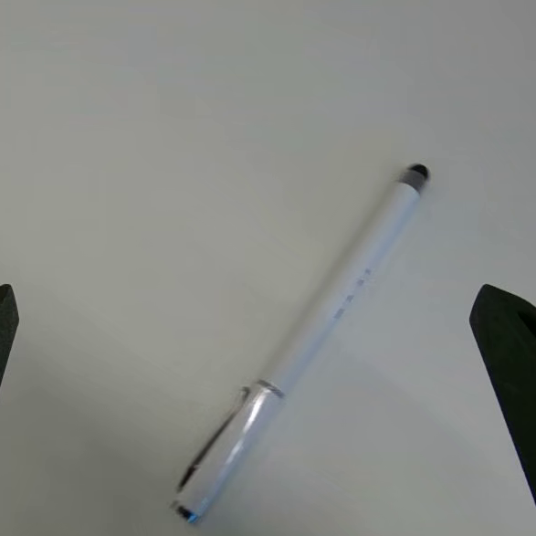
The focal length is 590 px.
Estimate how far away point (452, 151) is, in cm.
22.7
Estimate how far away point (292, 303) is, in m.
0.210
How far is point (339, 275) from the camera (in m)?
0.213
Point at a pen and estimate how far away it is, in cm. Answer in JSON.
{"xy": [304, 349], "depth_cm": 20.6}
